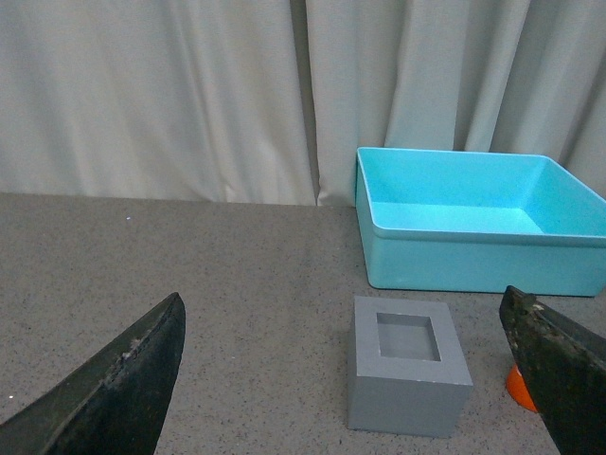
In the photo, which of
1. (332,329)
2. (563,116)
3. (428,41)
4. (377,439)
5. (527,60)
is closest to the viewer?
(377,439)

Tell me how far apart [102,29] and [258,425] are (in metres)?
0.546

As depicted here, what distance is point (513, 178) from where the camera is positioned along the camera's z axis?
0.644 meters

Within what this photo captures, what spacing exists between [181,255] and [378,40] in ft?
1.366

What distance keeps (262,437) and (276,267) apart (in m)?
0.234

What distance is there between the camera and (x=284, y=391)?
0.365 meters

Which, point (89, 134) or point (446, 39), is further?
point (89, 134)

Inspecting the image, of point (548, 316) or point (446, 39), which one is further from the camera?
point (446, 39)

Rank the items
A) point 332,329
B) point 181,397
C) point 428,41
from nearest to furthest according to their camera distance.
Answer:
point 181,397
point 332,329
point 428,41

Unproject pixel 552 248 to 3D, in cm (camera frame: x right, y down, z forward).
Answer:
(28.9, 1.8, 43.3)

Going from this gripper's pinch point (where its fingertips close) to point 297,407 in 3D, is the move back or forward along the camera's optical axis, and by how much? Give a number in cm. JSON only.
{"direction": "forward", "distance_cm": 25.0}

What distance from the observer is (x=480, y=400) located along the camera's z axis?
361 millimetres

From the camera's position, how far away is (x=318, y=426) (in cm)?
33.7

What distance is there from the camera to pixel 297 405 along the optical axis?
353mm

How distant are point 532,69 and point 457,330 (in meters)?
0.416

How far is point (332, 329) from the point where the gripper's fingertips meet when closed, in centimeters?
34.4

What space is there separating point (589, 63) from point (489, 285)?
376 mm

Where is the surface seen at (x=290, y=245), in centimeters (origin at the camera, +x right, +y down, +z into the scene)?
(-1.8, 1.9, 56.6)

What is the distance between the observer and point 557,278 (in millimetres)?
461

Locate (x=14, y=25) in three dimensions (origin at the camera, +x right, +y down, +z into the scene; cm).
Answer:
(-40.6, -29.4, 53.1)

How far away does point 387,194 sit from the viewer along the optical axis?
66.3 centimetres

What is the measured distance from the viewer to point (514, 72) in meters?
0.568

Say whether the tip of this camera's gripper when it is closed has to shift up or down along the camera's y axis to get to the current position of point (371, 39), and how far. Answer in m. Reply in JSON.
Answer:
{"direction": "up", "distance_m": 0.293}

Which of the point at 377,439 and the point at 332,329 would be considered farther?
the point at 332,329

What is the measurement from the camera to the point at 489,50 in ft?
1.776

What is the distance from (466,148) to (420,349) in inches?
16.88

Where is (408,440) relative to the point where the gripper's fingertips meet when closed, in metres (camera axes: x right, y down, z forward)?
(0.084, 0.165, 0.230)
